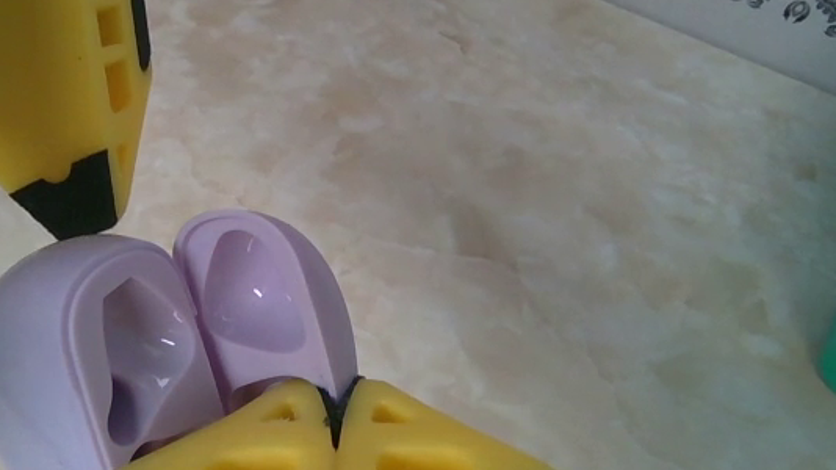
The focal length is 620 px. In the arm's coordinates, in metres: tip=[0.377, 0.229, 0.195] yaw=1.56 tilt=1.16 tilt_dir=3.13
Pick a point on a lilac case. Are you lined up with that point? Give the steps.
Lilac case: at (166, 336)
Going straight down, the gripper lands at: (339, 418)
Error right in the image ~ -0.024 m
Error up in the image ~ 0.006 m
Image right, in the arm's axes = (cos(yaw), sin(yaw)) = (cos(1.56), sin(1.56)) = (0.011, 1.000)
Image up, in the arm's axes = (-sin(yaw), cos(yaw)) = (-1.000, 0.011)
Move = error right * image right + error up * image up = -0.024 * (0.011, 1.000) + 0.006 * (-1.000, 0.011) = (-0.006, -0.024) m
Goal = tip + move = (0.377, 0.229) + (-0.006, -0.024) = (0.371, 0.205) m
Distance to move = sqrt((-0.006)**2 + (-0.024)**2) = 0.025 m
Lined up (within 0.02 m)? 0.025 >= 0.02, so no
